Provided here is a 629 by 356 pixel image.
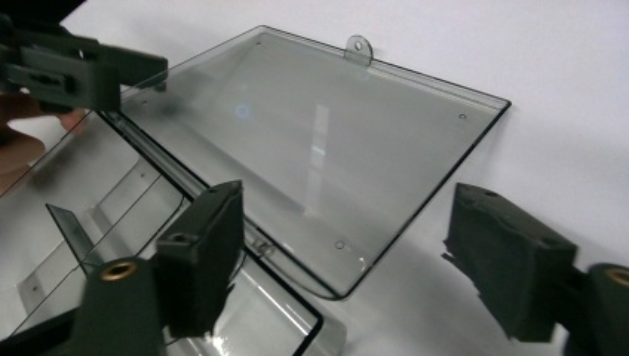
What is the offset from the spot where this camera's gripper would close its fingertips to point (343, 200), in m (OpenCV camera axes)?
(0.005, 0.005, 0.044)

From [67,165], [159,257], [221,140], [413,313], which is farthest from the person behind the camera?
[67,165]

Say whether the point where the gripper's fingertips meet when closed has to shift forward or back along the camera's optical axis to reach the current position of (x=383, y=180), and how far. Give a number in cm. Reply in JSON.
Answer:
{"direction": "forward", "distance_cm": 4.3}

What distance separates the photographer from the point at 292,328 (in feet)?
0.443

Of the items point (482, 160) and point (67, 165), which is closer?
point (482, 160)

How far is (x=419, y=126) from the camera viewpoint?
163 mm

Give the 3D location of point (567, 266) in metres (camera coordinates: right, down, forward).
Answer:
(0.048, 0.017, 0.061)

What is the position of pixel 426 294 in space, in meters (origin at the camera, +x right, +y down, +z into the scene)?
(0.044, 0.046, 0.126)

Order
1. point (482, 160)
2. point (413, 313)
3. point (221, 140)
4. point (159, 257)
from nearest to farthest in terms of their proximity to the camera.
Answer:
point (159, 257), point (413, 313), point (482, 160), point (221, 140)

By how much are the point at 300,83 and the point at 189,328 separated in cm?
17.0

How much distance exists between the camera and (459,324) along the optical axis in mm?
118

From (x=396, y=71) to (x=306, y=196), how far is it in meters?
0.090

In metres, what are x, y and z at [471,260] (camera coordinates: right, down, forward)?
(0.040, 0.021, 0.081)

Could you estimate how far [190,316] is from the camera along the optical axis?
0.206 ft

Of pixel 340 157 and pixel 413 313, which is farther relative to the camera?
pixel 340 157

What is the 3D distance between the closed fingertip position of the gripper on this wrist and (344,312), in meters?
0.052

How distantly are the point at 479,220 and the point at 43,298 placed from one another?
236mm

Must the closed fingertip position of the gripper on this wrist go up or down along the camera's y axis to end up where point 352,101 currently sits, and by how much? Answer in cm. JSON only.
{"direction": "up", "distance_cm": 5.0}

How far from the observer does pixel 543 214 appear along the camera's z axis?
0.126 metres

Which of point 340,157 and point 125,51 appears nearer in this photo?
point 340,157

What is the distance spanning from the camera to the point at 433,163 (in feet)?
0.495

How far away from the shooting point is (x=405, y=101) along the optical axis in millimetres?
173

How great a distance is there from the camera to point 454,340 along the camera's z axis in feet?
0.380

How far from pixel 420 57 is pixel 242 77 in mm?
120

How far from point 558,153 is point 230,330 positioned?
161 mm

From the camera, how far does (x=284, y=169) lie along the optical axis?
0.582 ft

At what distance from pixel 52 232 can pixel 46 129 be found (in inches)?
4.77
